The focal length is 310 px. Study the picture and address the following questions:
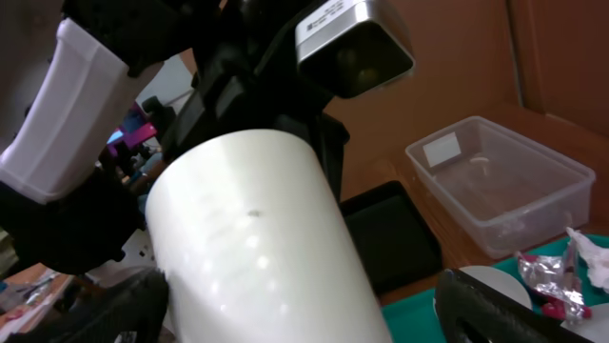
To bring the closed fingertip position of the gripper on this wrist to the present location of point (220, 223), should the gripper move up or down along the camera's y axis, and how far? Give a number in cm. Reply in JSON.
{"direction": "up", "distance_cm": 1.9}

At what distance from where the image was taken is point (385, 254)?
0.630 meters

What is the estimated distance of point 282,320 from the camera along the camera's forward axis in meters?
0.078

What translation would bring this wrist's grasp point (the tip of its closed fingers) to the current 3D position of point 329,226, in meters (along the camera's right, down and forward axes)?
(0.009, -0.017, 0.005)

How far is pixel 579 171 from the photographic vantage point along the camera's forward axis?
1.535 feet

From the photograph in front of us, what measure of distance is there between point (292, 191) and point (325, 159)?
6.3cm

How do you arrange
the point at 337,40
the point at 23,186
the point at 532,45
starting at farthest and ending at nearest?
the point at 532,45 > the point at 23,186 > the point at 337,40

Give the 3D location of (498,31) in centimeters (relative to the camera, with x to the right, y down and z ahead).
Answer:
(53.0, -37.3, 82.7)

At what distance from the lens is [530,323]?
0.198 feet

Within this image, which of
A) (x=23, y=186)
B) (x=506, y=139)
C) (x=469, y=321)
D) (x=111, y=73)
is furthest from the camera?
(x=506, y=139)

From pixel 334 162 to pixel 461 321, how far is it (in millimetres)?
98

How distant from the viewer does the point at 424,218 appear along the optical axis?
2.192 feet

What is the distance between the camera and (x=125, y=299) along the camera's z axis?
0.240 ft

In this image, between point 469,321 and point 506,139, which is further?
point 506,139

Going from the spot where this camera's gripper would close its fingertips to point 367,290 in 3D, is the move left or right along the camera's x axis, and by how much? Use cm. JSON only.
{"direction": "right", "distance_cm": 2.1}

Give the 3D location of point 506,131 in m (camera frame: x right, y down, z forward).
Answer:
(0.415, -0.077, 0.622)

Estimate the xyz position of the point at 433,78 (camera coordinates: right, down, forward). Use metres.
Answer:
(0.374, -0.260, 0.876)

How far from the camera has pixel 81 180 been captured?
30.0cm

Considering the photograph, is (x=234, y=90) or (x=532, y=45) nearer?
(x=234, y=90)

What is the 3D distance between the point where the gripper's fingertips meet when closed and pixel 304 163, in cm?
4.1

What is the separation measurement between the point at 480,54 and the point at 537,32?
0.474 feet

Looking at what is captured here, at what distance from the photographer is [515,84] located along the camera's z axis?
35.18 inches

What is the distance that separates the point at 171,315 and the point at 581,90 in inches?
34.23

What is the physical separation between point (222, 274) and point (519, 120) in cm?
93.7

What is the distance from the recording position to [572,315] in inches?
14.61

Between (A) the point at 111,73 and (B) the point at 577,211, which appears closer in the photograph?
(A) the point at 111,73

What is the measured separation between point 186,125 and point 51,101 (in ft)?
0.531
